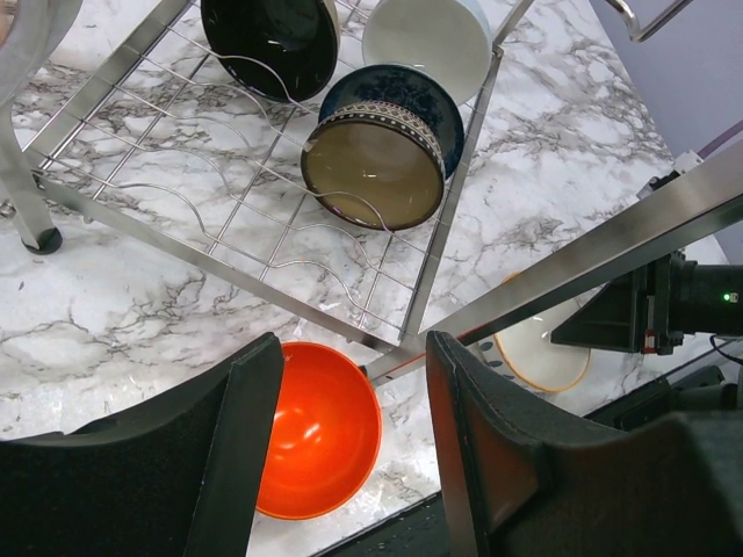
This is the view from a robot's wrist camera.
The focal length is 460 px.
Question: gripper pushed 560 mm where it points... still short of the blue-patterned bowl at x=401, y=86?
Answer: No

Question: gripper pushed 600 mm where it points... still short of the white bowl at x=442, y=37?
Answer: No

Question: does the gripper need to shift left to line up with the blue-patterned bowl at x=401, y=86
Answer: No

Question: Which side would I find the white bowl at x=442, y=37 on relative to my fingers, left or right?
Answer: right

